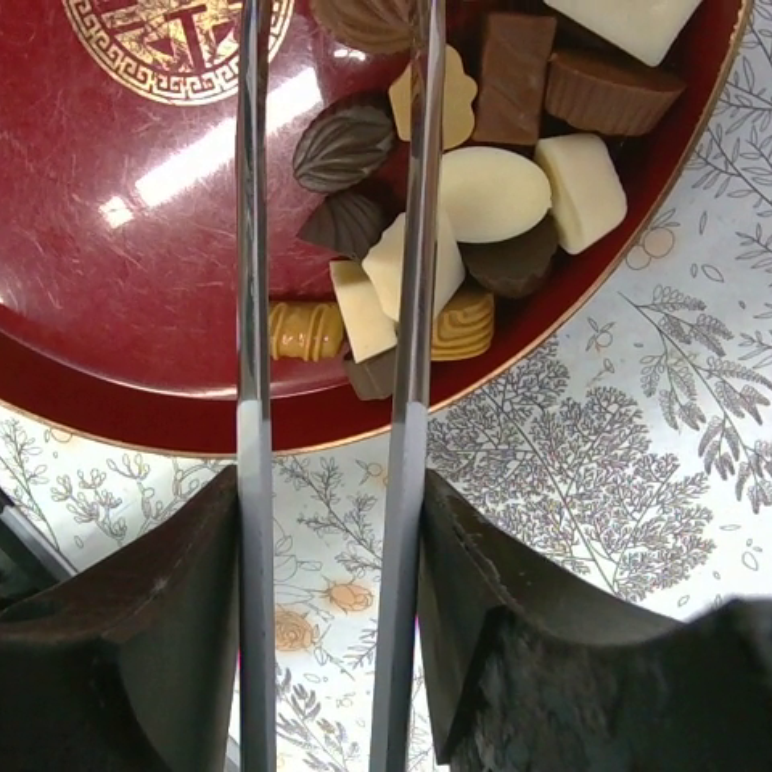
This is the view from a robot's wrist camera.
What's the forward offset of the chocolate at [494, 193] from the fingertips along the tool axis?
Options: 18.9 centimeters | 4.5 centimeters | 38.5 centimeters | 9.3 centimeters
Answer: 9.3 centimeters
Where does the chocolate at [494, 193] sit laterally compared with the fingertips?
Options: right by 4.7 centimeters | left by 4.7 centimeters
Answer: right by 4.7 centimeters
